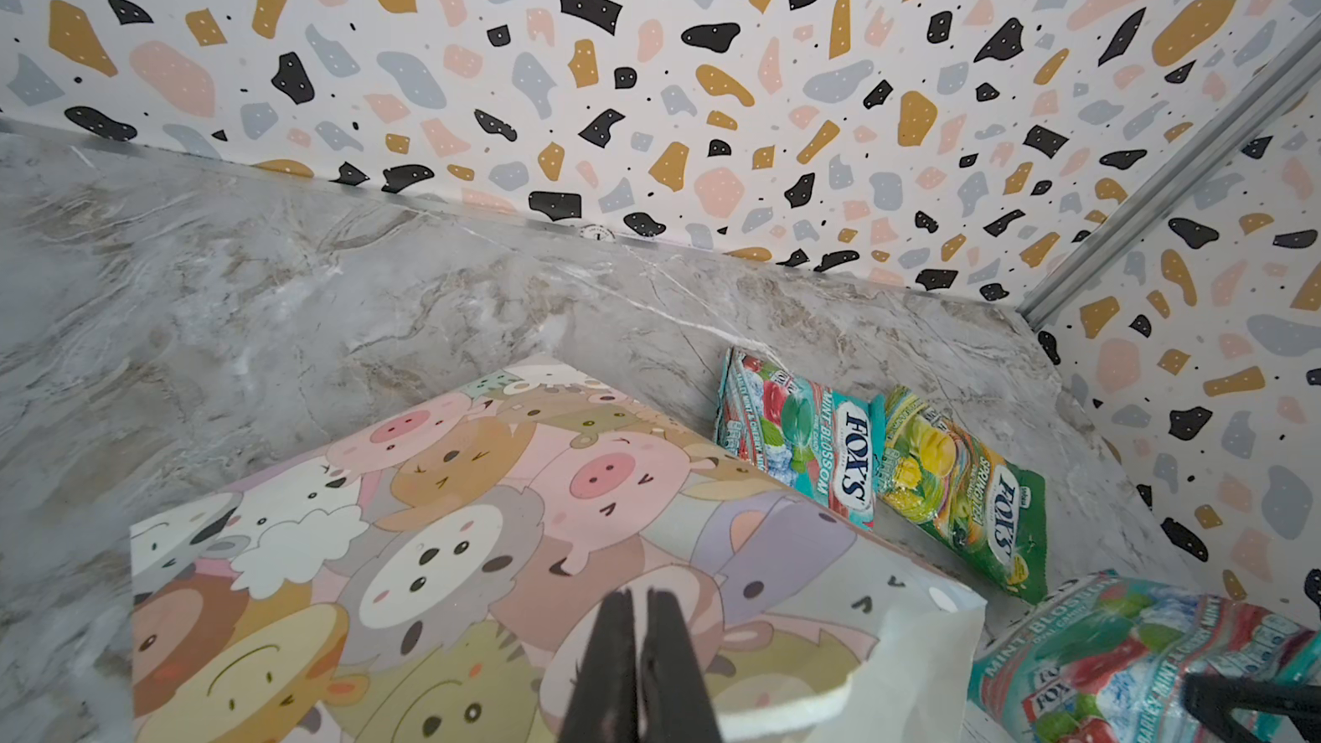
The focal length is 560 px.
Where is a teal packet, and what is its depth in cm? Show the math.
Pixel: (801, 430)
Endpoints: (717, 407), (878, 464)
Size in pixels = √((878 − 717)² + (464 − 407)²) = 171 px
True size ≈ 14.4 cm
Depth = focal length × true size ÷ size in pixels = 560 × 14.4 ÷ 171 = 47.2 cm
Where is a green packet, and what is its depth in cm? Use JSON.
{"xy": [952, 486], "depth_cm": 47.6}
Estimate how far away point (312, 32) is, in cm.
46.2
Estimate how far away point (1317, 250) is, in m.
0.54
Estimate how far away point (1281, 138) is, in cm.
57.1
